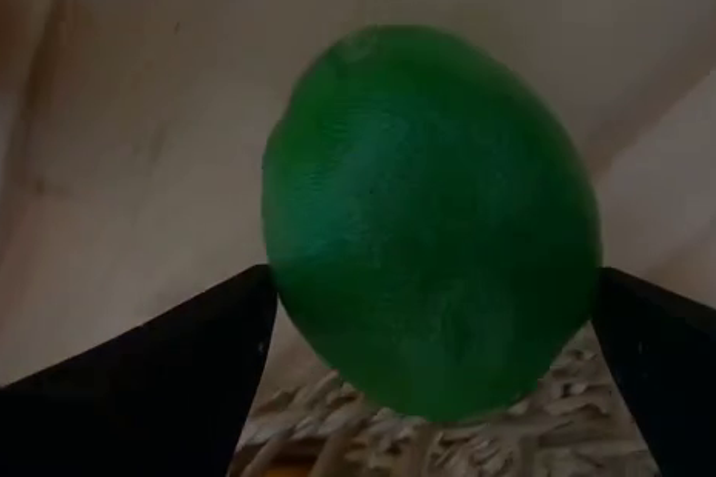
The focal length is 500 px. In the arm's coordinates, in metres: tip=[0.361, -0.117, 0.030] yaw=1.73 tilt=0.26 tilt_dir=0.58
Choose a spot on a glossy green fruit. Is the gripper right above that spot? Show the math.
Glossy green fruit: pixel (427, 237)
Where the gripper would land: (439, 291)
Error right in the picture ~ -0.006 m
Error up in the picture ~ 0.022 m
Picture right, in the arm's axes = (cos(yaw), sin(yaw)) = (cos(1.73), sin(1.73)) = (-0.159, 0.987)
Picture up, in the arm's axes = (-sin(yaw), cos(yaw)) = (-0.987, -0.159)
Move = error right * picture right + error up * picture up = -0.006 * (-0.159, 0.987) + 0.022 * (-0.987, -0.159) = (-0.021, -0.009) m
New position = tip + move = (0.361, -0.117) + (-0.021, -0.009) = (0.340, -0.126) m
Length of the move = sqrt((-0.021)**2 + (-0.009)**2) = 0.023 m
Lined up (within 0.02 m)? 0.023 >= 0.02, so no
